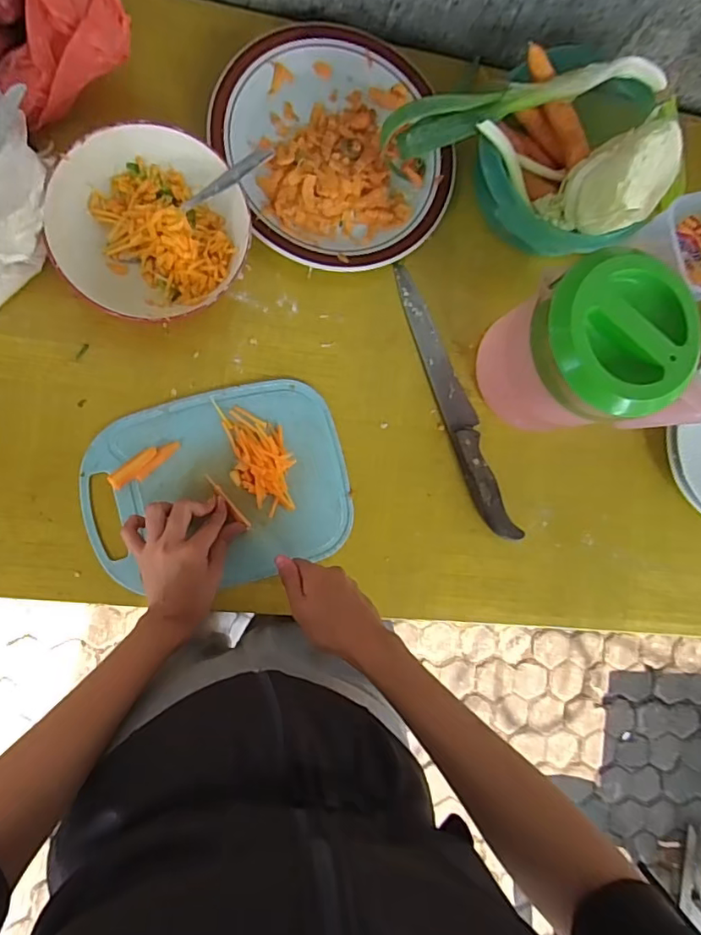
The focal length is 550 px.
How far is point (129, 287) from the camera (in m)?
0.478
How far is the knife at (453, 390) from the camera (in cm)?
56.7
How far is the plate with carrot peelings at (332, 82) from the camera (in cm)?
54.8
